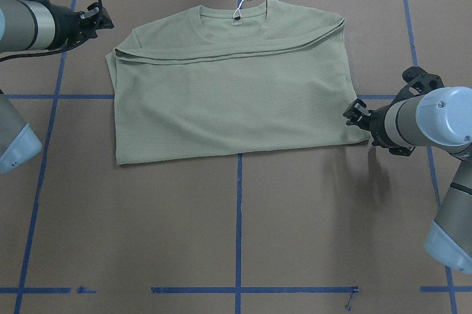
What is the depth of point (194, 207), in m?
0.82
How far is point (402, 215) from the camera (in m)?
0.81
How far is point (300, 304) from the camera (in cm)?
74.9
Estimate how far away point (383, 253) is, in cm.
78.7
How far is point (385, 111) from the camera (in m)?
0.68
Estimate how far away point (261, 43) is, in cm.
94.0
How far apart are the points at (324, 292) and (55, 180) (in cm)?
57.2
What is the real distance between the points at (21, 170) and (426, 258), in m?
0.82
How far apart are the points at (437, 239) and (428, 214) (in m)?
0.26
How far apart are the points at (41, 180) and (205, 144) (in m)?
0.34
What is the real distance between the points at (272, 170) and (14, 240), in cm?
51.9
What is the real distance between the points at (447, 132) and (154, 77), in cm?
60.5
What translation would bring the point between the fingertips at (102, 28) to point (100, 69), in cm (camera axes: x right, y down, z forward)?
-3.8, 6.5, 9.6
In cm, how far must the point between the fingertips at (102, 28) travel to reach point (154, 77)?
14.1
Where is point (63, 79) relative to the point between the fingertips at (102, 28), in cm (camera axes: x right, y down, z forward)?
-11.5, 9.0, 7.8
